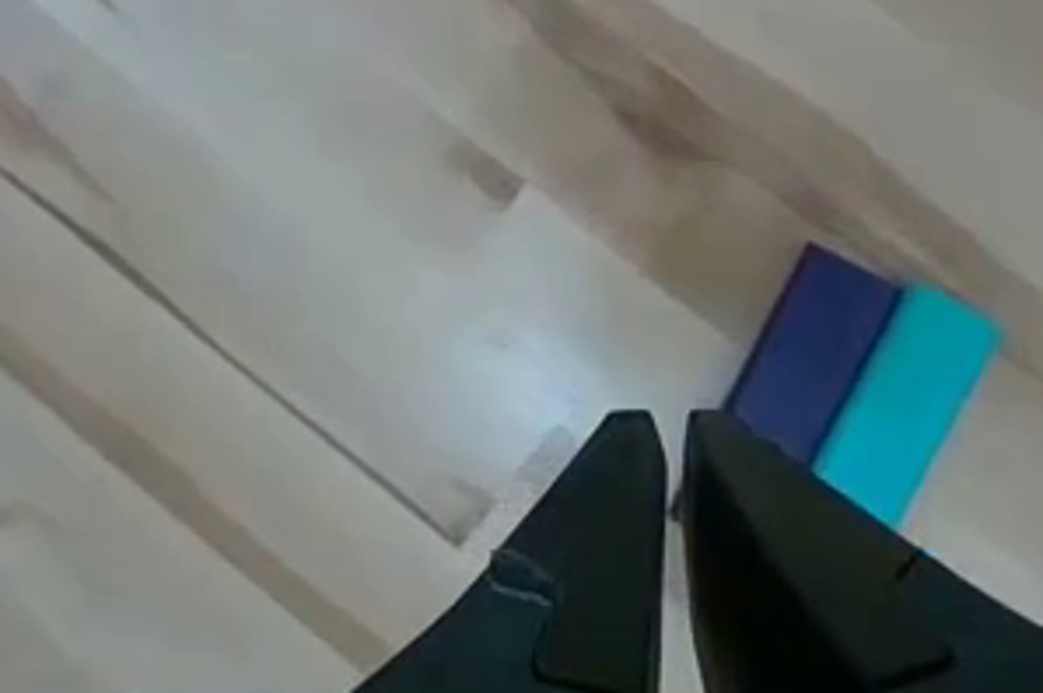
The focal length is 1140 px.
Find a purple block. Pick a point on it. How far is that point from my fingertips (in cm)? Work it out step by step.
Where the fingertips would meet: pixel (693, 472), depth ≈ 10.9 cm
Purple block: pixel (834, 306), depth ≈ 27.3 cm
Ahead = object depth - fingertip depth = 27.3 - 10.9 = 16.4 cm
Right of the fingertips ≈ 5.0 cm
Down from the fingertips ≈ -1.2 cm
Total distance = √(ahead² + right² + down²) = √(16.4² + 5.0² + (-1.2)²) = 17.2 cm
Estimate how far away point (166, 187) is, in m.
0.31
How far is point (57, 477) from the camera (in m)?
0.31
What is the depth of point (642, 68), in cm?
28.8
